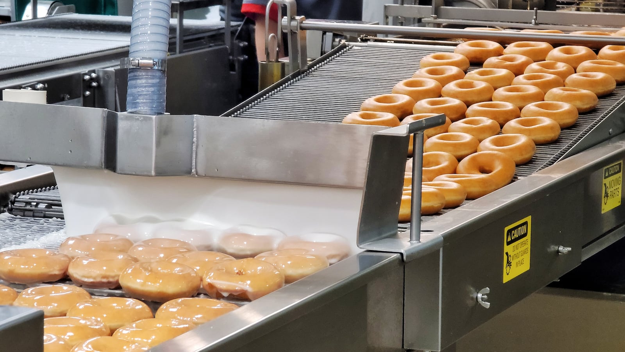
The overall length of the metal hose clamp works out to six centimetres.
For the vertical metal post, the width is one centimetre.
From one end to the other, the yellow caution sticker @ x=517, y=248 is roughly eight centimetres.
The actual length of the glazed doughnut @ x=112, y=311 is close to nine centimetres.
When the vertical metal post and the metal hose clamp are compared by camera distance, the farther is the metal hose clamp.
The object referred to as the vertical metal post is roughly thirteen centimetres long.
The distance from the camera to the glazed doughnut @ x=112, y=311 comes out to one hundred twenty-five centimetres.
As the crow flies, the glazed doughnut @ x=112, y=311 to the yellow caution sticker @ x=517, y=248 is fifty-six centimetres.
